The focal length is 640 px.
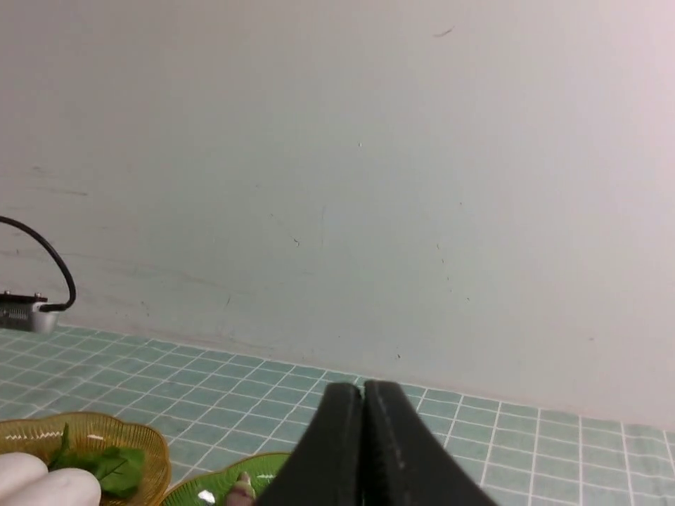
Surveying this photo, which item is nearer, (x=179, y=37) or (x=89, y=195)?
(x=179, y=37)

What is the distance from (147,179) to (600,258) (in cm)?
62.5

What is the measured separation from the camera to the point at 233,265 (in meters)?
0.924

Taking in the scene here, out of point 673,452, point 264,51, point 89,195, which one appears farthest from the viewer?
point 89,195

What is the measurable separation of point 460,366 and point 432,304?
9.2 cm

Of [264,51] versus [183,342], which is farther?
[183,342]

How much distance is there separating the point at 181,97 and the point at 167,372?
1.245 feet

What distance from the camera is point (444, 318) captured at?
82.9cm

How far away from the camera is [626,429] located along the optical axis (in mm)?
761

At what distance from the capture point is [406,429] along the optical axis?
0.095 metres

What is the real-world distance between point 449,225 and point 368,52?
232mm

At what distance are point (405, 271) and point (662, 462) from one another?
0.364 meters

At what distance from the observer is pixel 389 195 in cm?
81.3

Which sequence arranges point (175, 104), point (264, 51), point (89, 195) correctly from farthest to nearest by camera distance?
point (89, 195) → point (175, 104) → point (264, 51)

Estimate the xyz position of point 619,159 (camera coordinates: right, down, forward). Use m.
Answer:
(0.312, -0.104, 0.707)

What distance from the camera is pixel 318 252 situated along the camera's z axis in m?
0.870

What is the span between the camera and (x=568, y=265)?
0.756 meters

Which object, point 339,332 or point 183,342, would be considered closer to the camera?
point 339,332

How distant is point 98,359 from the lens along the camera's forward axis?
0.920 metres

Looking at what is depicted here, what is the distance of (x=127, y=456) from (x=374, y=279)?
0.376 metres

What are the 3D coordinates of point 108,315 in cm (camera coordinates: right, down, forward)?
(-36.8, 10.0, 103.0)

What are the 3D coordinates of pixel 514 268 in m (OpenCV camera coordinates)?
(0.217, 0.019, 0.780)

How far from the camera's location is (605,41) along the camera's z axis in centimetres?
68.3
